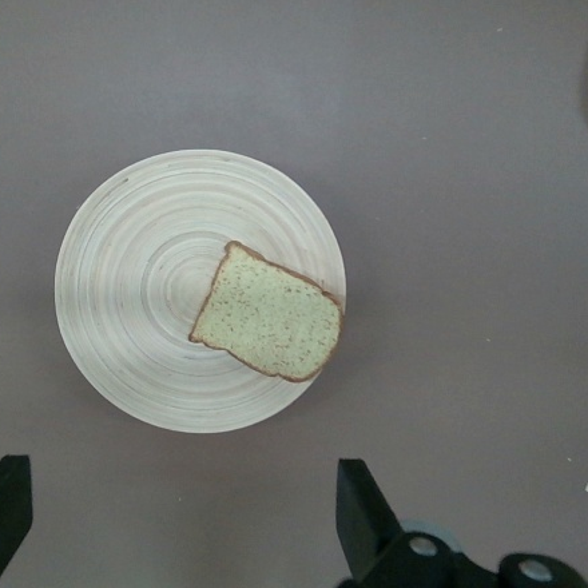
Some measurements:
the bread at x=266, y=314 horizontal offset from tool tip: Right by 5.8 cm.
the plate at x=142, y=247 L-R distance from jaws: Left by 7.1 cm.
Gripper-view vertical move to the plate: Up.
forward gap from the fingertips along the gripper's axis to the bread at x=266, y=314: 36.6 cm.
